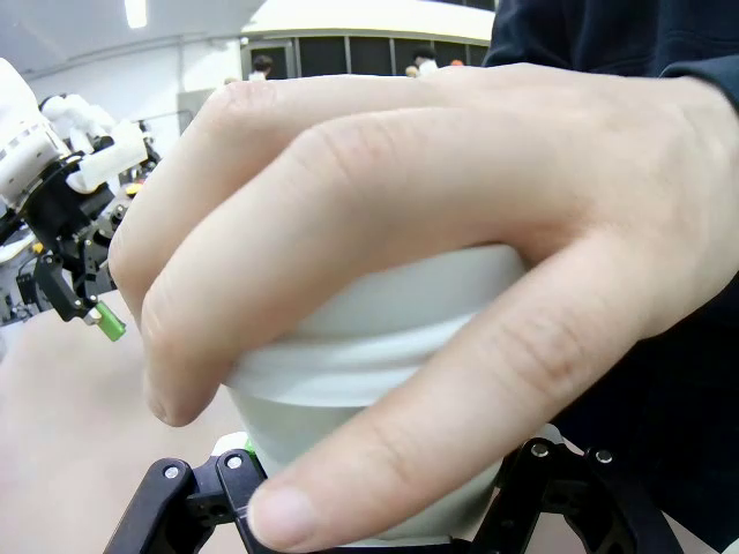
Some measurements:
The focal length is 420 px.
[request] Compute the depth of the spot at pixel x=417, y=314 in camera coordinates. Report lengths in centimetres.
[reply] ~7.0 cm
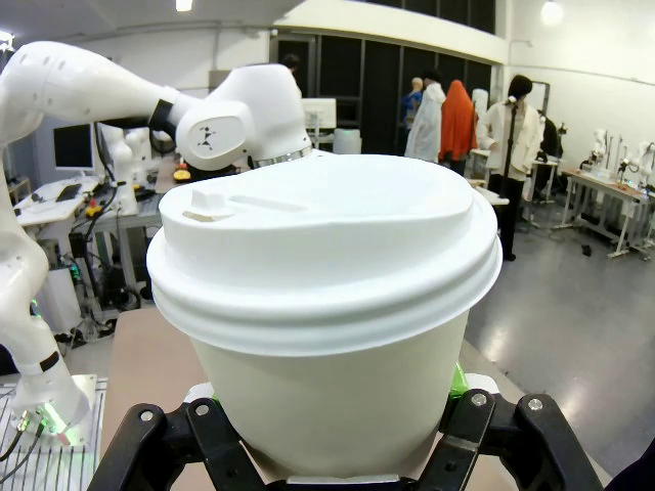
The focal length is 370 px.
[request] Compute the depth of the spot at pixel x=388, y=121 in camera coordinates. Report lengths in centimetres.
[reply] ~680.9 cm
